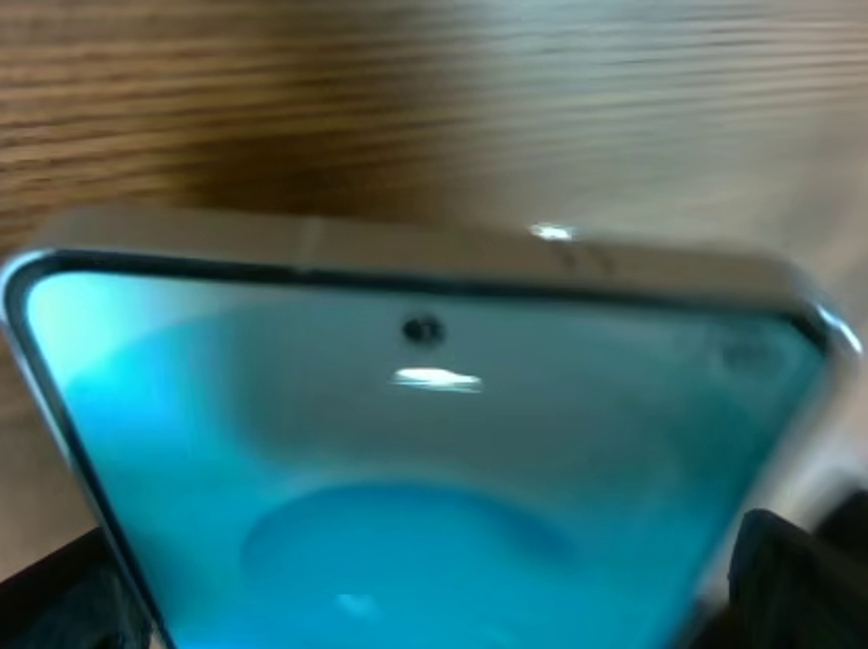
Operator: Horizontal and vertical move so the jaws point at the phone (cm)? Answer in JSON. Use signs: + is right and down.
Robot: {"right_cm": -0.2, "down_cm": -3.2}
